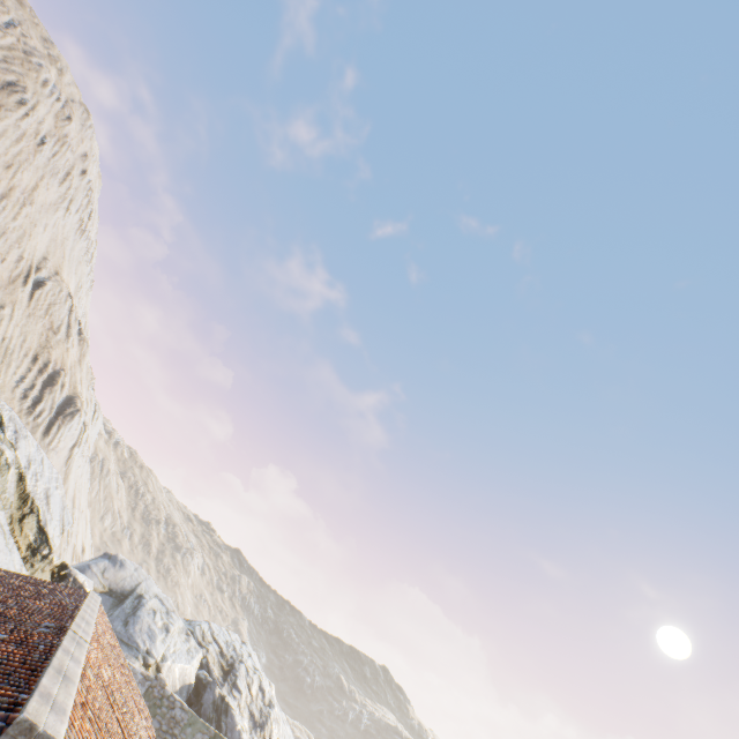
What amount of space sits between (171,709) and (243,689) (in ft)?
33.0

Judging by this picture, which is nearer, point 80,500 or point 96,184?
point 80,500

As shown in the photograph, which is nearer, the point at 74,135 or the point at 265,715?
the point at 265,715

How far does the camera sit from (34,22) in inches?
2110

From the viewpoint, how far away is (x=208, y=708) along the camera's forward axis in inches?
825

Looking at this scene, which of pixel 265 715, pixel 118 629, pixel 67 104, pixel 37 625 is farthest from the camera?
pixel 67 104

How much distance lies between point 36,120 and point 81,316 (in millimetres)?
28184

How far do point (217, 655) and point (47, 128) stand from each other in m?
65.4

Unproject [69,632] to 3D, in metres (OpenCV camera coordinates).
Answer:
(-5.26, 4.61, 6.49)

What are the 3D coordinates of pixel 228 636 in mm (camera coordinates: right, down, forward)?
(-11939, 22562, 31188)

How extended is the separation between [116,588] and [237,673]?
455 inches

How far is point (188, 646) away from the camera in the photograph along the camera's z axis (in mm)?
22938

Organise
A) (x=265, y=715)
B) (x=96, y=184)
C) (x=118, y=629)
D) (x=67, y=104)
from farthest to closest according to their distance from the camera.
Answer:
(x=96, y=184) → (x=67, y=104) → (x=265, y=715) → (x=118, y=629)

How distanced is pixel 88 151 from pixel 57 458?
176 feet

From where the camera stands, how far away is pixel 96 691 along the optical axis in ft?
19.5

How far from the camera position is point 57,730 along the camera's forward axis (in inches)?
135

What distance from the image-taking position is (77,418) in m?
41.3

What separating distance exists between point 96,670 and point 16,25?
2909 inches

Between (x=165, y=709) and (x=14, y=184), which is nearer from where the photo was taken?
(x=165, y=709)

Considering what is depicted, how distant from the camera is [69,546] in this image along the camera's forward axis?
3675 centimetres

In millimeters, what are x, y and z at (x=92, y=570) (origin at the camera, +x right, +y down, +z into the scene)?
(-16103, 11733, 21516)

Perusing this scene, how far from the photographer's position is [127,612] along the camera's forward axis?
20.7m

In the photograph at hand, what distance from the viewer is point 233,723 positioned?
21.1 m
